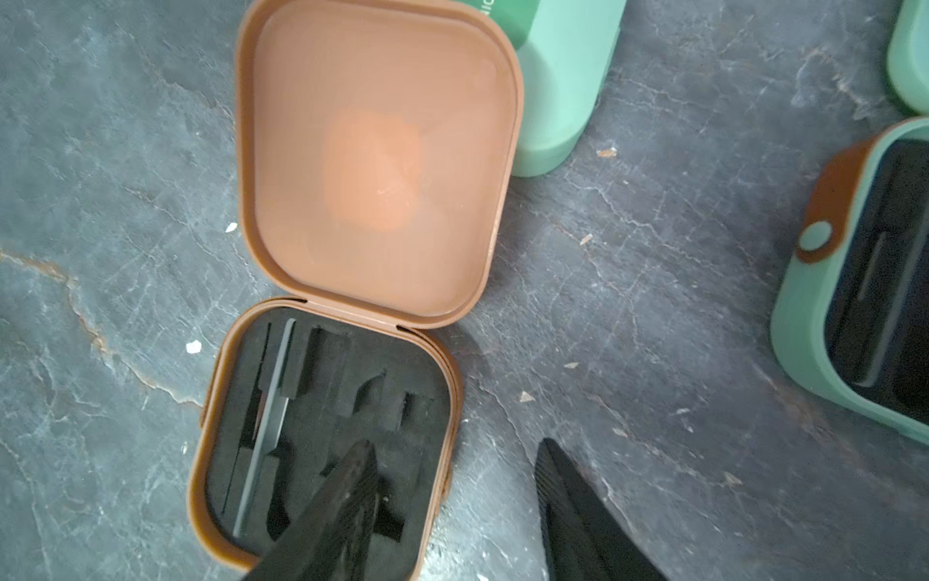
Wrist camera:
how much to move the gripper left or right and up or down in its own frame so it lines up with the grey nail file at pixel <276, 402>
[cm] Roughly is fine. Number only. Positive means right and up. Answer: -8, -2
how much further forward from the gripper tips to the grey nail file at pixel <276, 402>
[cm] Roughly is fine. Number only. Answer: 4
